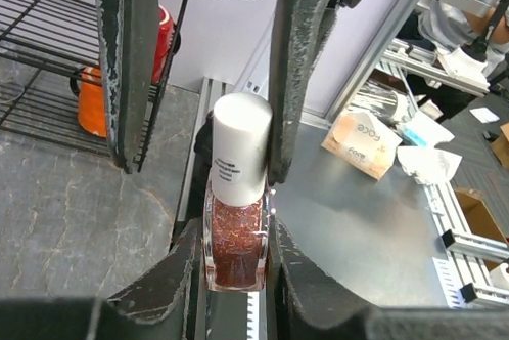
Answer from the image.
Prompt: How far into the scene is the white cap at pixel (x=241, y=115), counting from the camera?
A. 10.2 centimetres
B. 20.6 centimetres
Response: A. 10.2 centimetres

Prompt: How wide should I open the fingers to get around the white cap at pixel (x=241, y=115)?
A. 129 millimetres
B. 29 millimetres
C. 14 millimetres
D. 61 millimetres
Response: C. 14 millimetres

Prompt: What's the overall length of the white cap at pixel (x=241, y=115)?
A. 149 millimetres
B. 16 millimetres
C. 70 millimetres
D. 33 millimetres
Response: D. 33 millimetres

